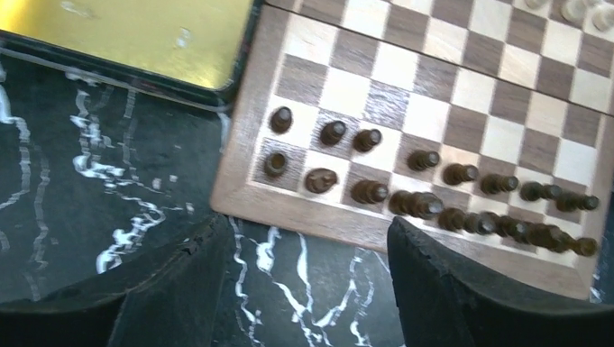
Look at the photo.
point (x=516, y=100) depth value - 11 inches
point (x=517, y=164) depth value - 11 inches
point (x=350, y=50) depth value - 11 inches
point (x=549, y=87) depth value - 11 inches
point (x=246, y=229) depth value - 11 inches
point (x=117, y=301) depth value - 3 inches
